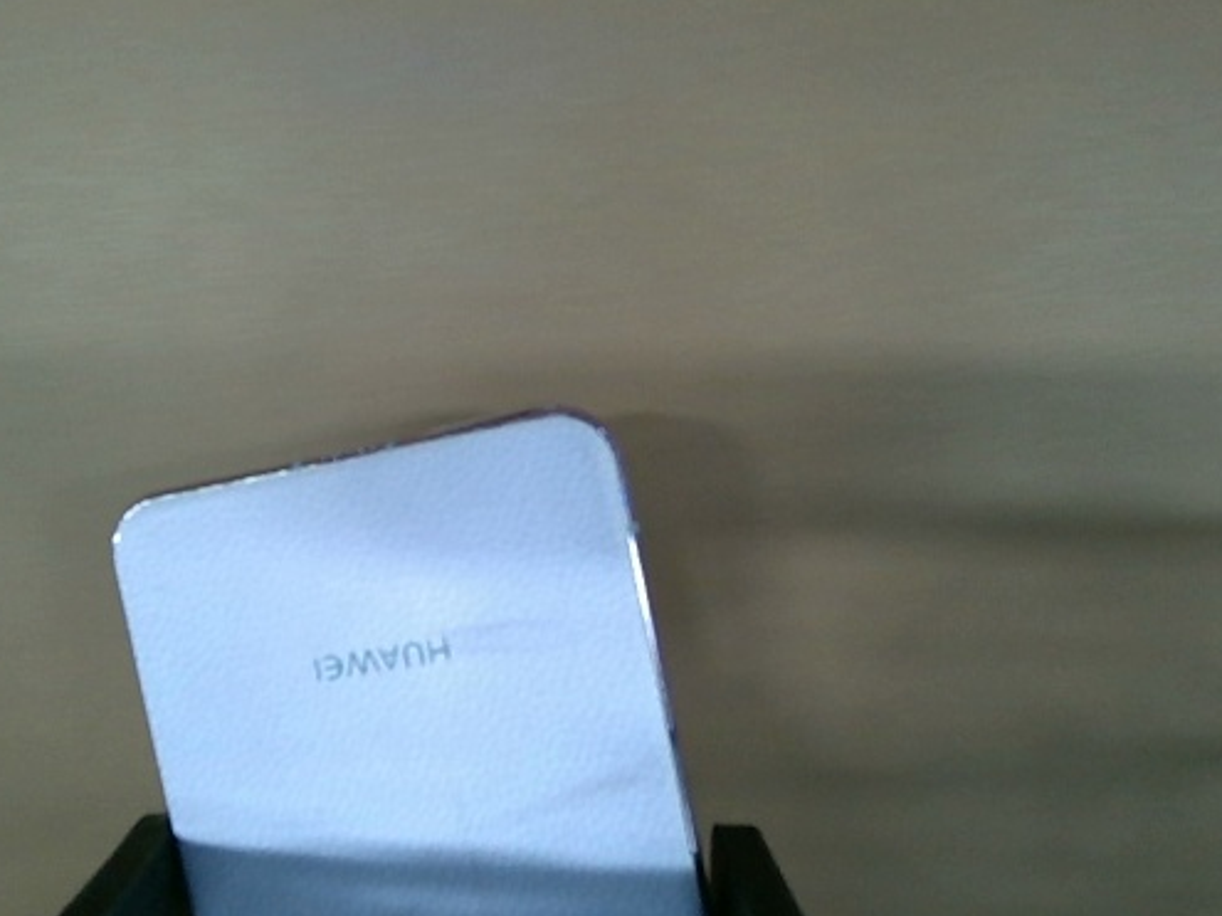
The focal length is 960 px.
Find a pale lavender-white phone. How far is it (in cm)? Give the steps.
Pixel: (396, 643)
Opposite edges: (167, 797), (666, 698)
Size in the image = √((666 − 167)² + (797 − 698)²) = 509 px
Physical size ≈ 7.3 cm
Depth = focal length × physical size ÷ size in the image = 960 × 7.3 ÷ 509 = 13.8 cm
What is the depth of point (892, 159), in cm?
15.3
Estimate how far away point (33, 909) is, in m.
0.19
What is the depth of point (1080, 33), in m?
0.15
